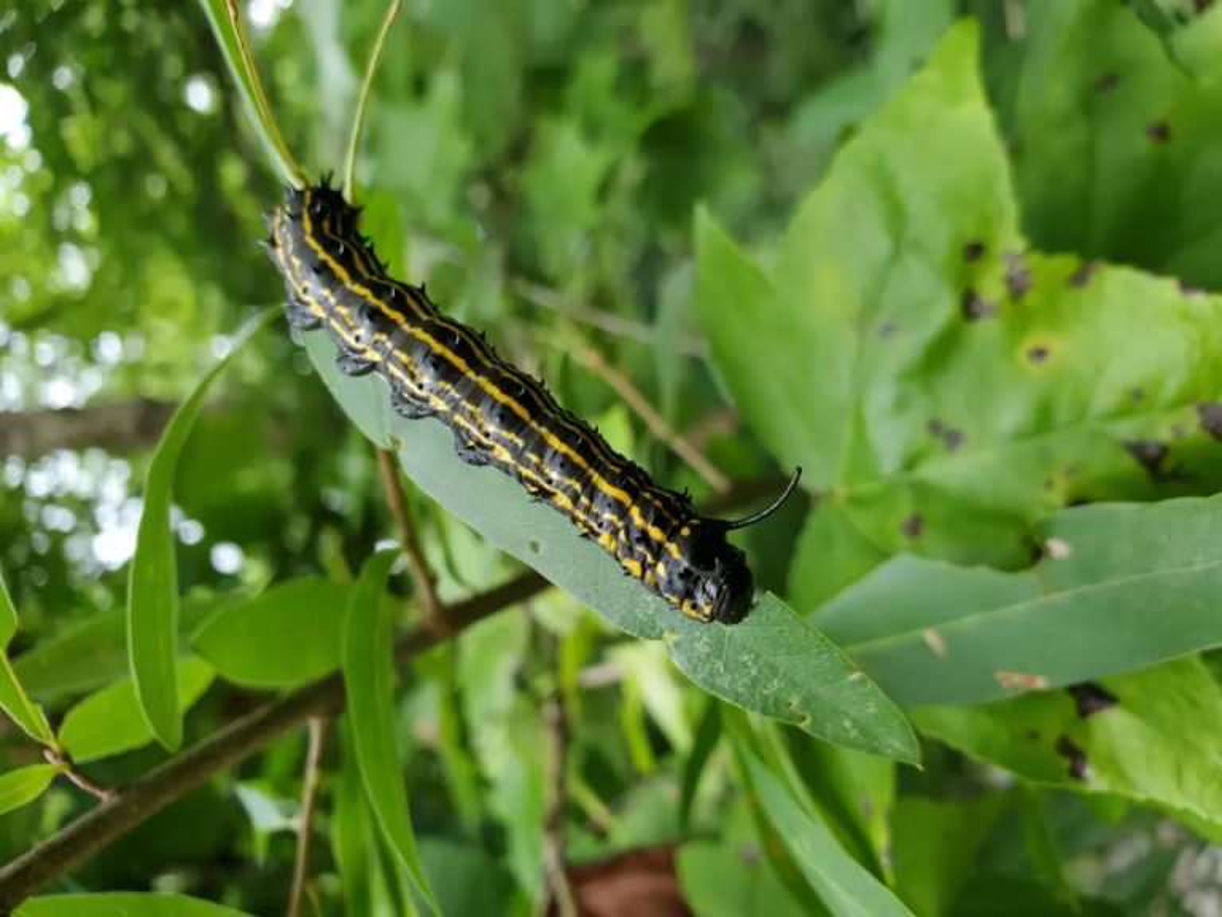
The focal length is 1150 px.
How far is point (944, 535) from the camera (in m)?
0.106
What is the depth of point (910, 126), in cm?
10.4
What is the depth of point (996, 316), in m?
0.104
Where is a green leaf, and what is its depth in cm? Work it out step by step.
Position in the image: (597, 581)
Endpoints: (306, 343), (912, 758)
Size in pixels = √((912 - 306)² + (758 - 343)²) = 734 px
True size ≈ 5.4 cm
Depth = focal length × true size / size in pixels = 1150 × 5.4 / 734 = 8.5 cm
